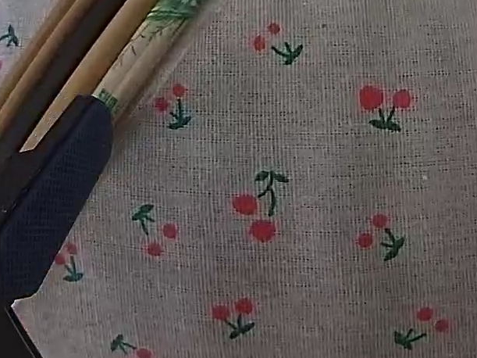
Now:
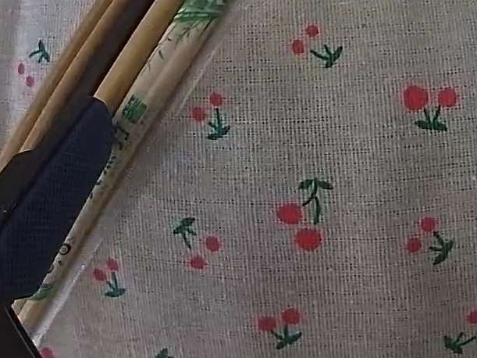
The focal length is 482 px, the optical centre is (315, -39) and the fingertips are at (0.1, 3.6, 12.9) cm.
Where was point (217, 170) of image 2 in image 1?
[177, 159]
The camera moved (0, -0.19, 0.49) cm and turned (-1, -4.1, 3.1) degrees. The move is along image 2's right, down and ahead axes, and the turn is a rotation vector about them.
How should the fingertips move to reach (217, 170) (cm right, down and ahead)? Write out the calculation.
In image 1: (177, 159)
Lens distortion: too large to triangulate
Depth by eye ≈ 11.1 cm
Right of the camera ≈ -2.5 cm
Down from the camera ≈ 5.2 cm
From the fingertips = (right, down, depth) - fingertips = (-2.5, 5.2, 11.1) - (0.1, 3.6, 12.9) = (-2.6, 1.6, -1.8) cm
Between the fingers? maybe
